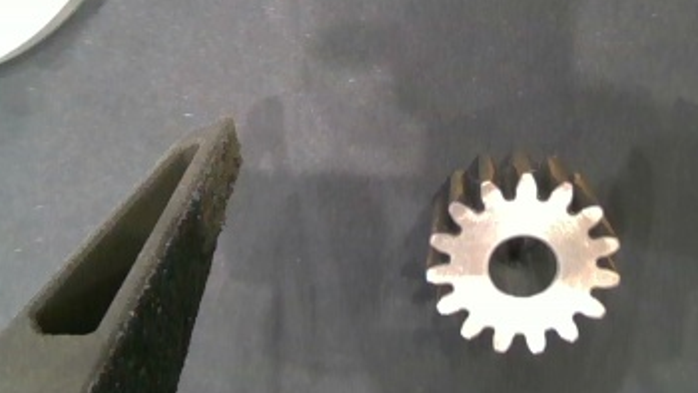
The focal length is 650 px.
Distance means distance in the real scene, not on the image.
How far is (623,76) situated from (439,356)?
0.088 metres

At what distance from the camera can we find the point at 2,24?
16.0 centimetres

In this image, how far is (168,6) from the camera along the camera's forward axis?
15.9 centimetres

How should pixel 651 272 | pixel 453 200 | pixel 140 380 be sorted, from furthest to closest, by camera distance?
pixel 651 272 → pixel 453 200 → pixel 140 380

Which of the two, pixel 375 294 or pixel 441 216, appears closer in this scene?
pixel 441 216

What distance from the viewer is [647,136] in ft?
0.485

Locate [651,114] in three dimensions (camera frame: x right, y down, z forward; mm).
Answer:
(72, -19, 146)

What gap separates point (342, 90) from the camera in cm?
15.8

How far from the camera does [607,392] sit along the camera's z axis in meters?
0.171

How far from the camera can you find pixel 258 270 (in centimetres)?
17.8

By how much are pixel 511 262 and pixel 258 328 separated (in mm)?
72

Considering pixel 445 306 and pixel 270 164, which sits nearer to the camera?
pixel 445 306

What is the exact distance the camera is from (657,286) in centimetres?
15.9

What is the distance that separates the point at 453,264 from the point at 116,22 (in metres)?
0.100

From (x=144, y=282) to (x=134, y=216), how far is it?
1.7 centimetres

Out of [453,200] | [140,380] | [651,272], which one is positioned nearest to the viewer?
[140,380]

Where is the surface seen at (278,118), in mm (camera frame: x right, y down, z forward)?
(-17, -19, 163)

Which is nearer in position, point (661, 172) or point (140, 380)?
point (140, 380)

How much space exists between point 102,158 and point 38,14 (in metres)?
0.038

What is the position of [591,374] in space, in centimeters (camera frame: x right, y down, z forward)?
(6.6, 4.8, 17.1)

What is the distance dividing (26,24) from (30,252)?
0.064 meters

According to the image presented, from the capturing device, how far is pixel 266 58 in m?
0.159

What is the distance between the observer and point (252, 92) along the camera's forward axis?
0.532ft
